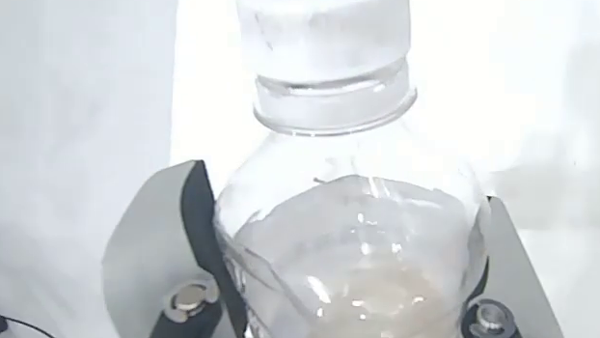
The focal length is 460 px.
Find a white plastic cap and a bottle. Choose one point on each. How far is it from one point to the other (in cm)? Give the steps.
White plastic cap: at (312, 22), depth ≈ 8.4 cm
Bottle: at (350, 228), depth ≈ 9.5 cm
Gap across the image ≈ 3.9 cm
Depth gap = 9.5 - 8.4 = 1.1 cm
Straight-line distance = √(gap across the image² + depth gap²) = √(3.9² + 1.1²) = 4.1 cm
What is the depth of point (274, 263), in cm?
9.5
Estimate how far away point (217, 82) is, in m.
0.41
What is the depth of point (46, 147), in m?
1.34
